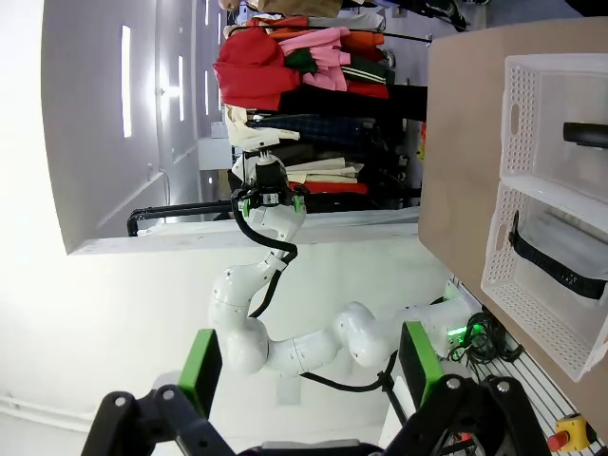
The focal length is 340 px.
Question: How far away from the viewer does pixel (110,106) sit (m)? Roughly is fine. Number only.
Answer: 2.3

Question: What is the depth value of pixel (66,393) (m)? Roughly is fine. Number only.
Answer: 2.0

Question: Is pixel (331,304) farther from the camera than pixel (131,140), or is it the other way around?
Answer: pixel (131,140)

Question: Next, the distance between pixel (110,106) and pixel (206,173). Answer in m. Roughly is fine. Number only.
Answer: 2.7

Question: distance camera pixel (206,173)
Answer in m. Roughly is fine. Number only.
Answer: 5.0

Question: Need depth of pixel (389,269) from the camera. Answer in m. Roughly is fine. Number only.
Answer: 2.1

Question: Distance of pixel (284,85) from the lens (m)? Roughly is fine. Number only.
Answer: 1.6

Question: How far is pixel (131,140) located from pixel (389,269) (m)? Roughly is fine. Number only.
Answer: 2.4

